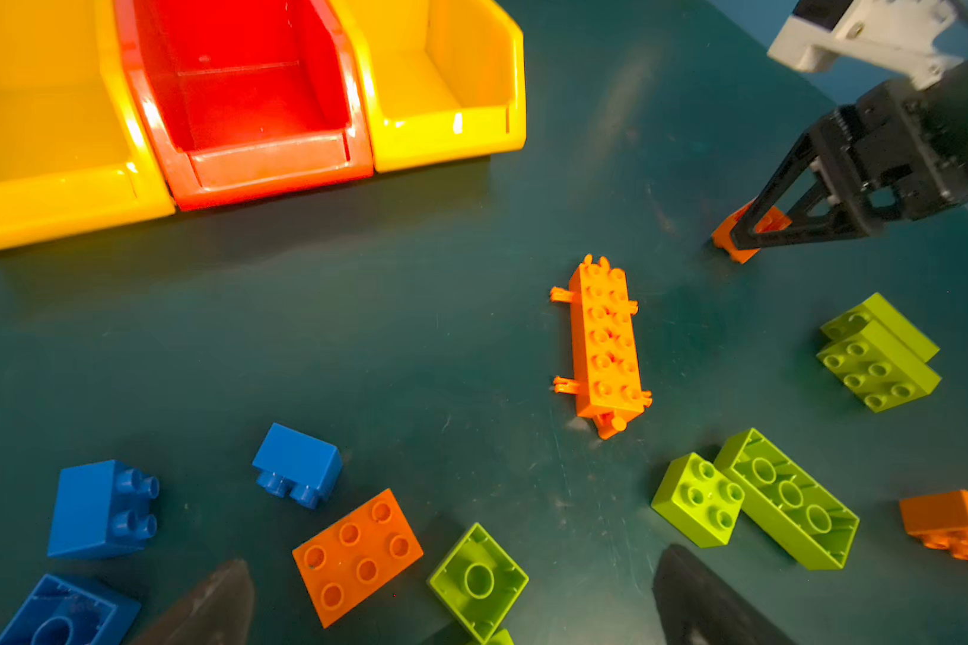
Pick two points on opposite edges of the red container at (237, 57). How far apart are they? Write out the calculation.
Physical size ≈ 11.5 cm
Opposite edges: (130, 85), (349, 44)
Size in pixels = √((349 - 130)² + (85 - 44)²) = 223 px
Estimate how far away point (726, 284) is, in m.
0.303
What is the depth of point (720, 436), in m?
0.246
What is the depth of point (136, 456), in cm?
19.4
